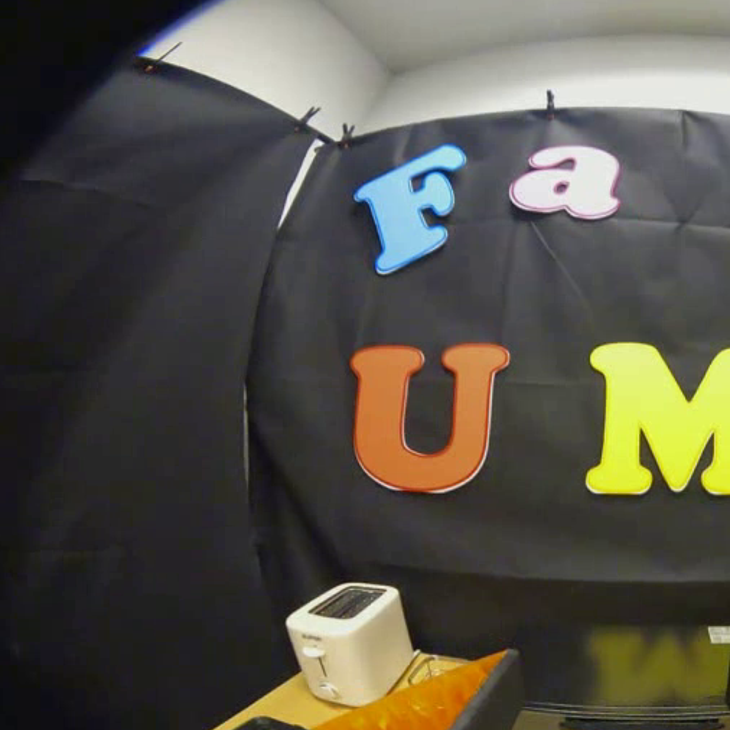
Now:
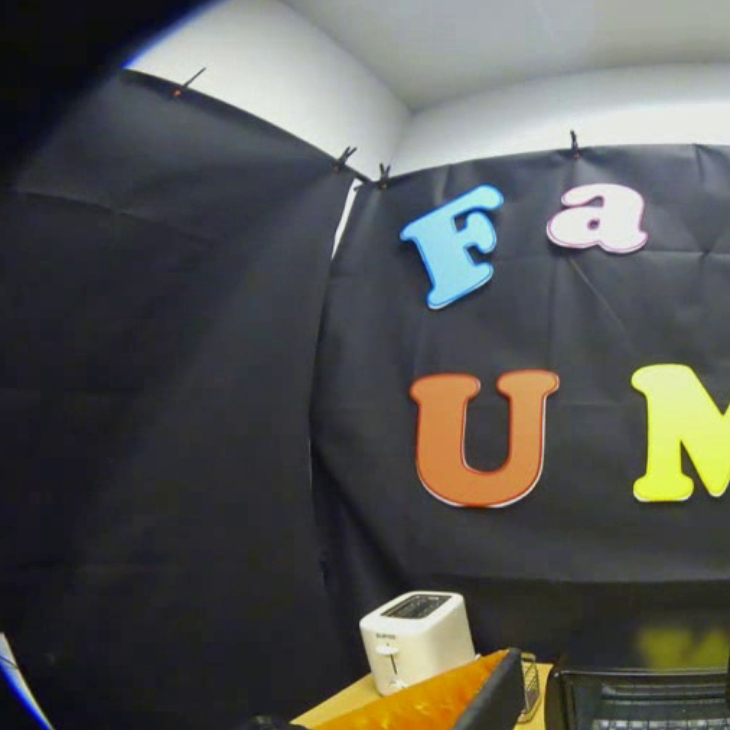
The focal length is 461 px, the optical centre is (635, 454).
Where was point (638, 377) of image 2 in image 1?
[597, 355]
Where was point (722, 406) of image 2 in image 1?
[688, 391]
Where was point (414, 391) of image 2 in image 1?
[354, 364]
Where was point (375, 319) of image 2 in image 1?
[319, 286]
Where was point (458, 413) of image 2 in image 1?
[399, 388]
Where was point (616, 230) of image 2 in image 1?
[586, 194]
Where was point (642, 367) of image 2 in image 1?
[603, 344]
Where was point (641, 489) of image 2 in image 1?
[594, 480]
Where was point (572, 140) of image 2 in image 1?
[548, 100]
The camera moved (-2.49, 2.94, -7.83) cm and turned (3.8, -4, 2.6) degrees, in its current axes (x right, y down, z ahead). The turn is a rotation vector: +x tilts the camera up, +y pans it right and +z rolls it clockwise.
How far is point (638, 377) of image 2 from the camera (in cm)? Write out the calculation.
In image 1: (597, 355)
Lens distortion: too large to triangulate
Estimated depth ≈ 85.7 cm
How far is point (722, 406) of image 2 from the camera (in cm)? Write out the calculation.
In image 1: (688, 391)
Lens distortion: too large to triangulate
Estimated depth ≈ 84.6 cm
